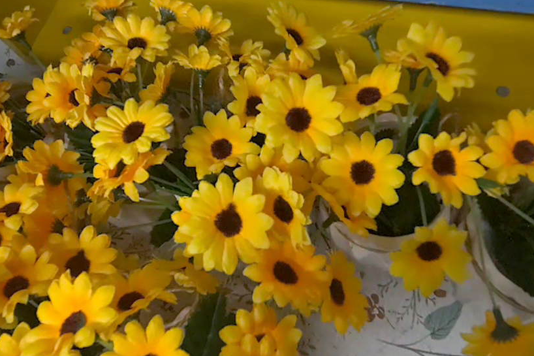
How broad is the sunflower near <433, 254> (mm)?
In reality, the sunflower near <433, 254> is 35 millimetres wide.
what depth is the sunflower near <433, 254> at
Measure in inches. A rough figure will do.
The sunflower near <433, 254> lies at roughly 8 inches from the camera.
